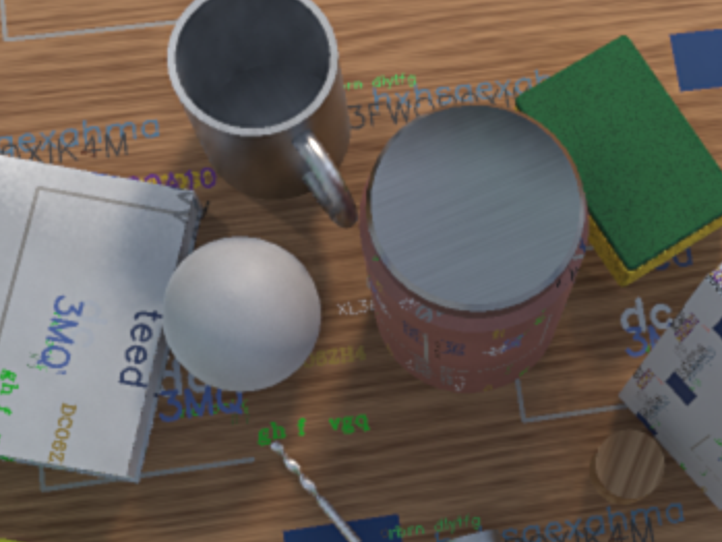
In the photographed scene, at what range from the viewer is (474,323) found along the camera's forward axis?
0.475 meters

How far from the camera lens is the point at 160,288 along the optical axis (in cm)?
59.6

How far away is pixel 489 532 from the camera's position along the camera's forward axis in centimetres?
56.0

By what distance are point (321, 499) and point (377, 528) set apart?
0.092ft

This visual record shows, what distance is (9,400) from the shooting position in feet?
1.924

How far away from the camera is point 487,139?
47.5cm

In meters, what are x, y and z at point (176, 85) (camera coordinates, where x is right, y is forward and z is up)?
(-0.074, 0.560, 0.075)

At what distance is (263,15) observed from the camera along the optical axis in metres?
0.596

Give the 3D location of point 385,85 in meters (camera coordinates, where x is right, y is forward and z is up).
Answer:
(0.013, 0.643, 0.089)

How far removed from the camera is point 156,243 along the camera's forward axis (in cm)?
60.2

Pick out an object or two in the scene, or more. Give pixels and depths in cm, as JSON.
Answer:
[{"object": "sponge", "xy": [632, 158], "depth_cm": 59.1}]

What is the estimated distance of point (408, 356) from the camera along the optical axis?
1.845 ft
